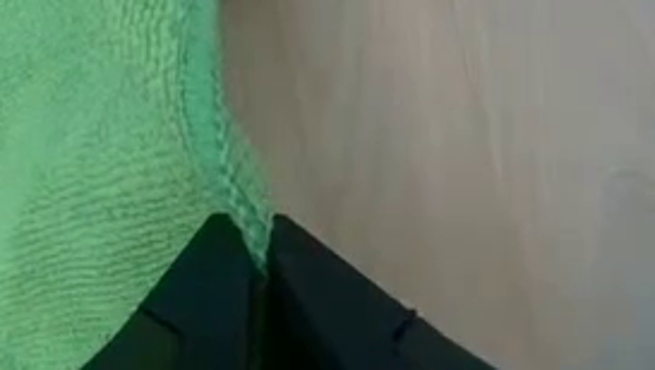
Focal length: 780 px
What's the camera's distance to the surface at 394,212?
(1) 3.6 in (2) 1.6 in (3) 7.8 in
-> (3) 7.8 in
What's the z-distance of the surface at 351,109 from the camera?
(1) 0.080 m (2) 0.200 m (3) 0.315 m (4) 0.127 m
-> (2) 0.200 m
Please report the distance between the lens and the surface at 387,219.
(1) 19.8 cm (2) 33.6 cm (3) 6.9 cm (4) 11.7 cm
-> (1) 19.8 cm
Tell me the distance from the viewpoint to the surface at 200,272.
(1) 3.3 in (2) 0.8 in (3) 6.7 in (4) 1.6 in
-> (1) 3.3 in
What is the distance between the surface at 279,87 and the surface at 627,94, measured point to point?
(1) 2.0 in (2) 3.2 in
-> (2) 3.2 in
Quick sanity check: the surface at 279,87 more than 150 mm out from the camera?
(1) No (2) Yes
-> (2) Yes
